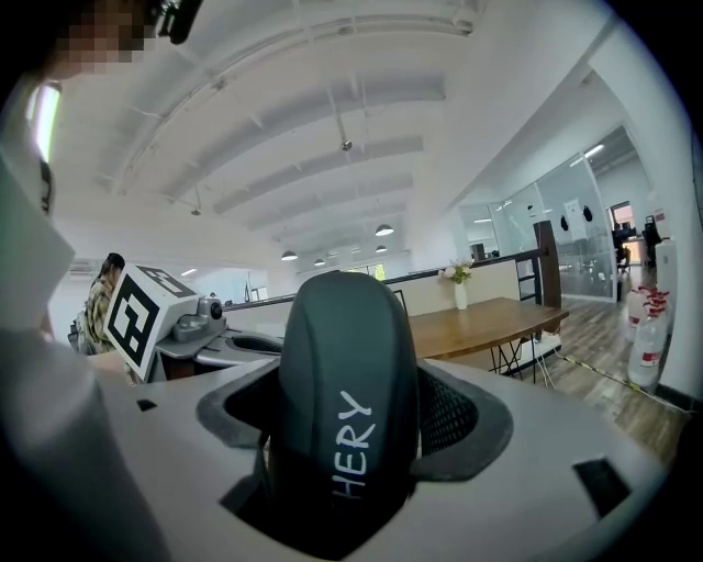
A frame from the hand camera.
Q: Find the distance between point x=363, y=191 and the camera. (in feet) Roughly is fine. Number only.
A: 14
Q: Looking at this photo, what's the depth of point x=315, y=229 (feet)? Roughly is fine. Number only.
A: 19
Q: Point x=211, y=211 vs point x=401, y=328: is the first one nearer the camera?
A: no
